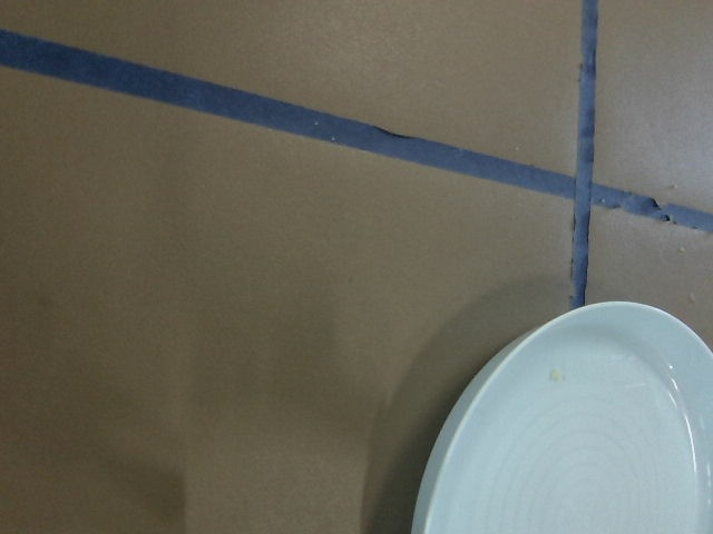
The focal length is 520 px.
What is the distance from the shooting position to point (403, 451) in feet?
0.600

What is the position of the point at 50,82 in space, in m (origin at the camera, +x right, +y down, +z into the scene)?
(-0.082, -0.051, 0.139)

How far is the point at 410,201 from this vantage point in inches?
7.38

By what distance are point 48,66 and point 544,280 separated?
0.187 meters

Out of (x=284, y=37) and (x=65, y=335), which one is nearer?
(x=65, y=335)

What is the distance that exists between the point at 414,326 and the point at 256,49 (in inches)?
4.21

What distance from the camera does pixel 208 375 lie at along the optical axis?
0.507 ft

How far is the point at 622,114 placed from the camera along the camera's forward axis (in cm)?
24.0

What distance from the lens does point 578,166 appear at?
0.226 metres

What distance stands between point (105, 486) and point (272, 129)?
11.5 cm

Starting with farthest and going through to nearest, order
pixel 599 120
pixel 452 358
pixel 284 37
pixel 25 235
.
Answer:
pixel 599 120, pixel 452 358, pixel 284 37, pixel 25 235

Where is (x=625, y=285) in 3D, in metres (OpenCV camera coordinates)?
(0.123, 0.007, 0.237)

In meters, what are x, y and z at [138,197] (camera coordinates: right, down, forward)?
(-0.062, -0.021, 0.148)

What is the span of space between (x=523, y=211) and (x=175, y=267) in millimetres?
136

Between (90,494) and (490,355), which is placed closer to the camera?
(90,494)

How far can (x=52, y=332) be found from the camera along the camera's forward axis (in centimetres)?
13.7

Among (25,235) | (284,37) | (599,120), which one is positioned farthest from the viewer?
(599,120)

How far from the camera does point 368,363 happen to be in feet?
0.583

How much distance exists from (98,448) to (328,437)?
6.8 cm

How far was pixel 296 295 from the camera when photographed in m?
0.167

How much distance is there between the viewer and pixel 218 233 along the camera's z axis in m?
0.157
